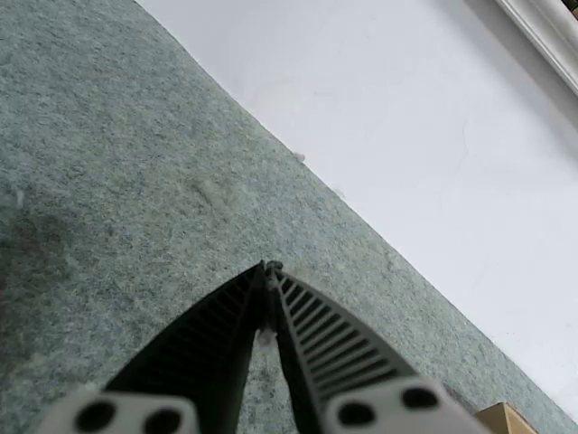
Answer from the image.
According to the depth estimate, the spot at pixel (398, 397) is 7.3 cm from the camera.
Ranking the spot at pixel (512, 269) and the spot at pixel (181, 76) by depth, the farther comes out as the spot at pixel (512, 269).
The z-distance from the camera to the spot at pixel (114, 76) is 32.6 cm.
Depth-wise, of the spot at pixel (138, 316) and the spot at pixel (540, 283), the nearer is the spot at pixel (138, 316).
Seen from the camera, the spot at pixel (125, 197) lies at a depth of 25.7 cm.
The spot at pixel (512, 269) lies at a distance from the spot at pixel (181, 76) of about 41.5 cm.
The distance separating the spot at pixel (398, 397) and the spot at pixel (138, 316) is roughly 17.4 cm.
